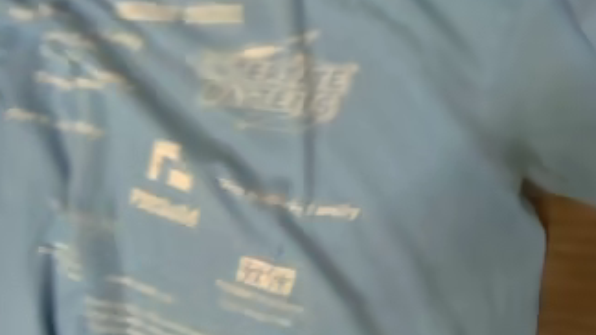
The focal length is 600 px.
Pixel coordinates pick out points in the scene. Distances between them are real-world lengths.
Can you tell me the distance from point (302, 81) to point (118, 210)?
0.545 ft

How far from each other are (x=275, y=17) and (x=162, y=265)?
18.5 centimetres

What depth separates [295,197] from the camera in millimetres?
374

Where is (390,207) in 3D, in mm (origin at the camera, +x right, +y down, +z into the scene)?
(55, 23, 352)

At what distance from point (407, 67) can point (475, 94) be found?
4.2 cm

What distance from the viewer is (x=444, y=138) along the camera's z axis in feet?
1.108

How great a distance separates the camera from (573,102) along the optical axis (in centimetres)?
31.1

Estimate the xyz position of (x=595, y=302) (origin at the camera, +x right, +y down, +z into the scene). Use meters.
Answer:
(0.157, 0.072, 0.313)

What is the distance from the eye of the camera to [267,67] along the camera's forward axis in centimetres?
37.6

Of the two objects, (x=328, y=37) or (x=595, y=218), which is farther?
(x=328, y=37)

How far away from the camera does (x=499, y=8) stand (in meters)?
0.323

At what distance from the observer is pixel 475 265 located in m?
0.335

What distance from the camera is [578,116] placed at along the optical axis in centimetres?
31.1

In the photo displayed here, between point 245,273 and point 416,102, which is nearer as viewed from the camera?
point 416,102

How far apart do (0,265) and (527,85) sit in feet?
1.346

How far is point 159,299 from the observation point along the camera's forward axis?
1.372 feet

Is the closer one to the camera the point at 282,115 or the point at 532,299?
the point at 532,299

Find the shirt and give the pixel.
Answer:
(304, 157)
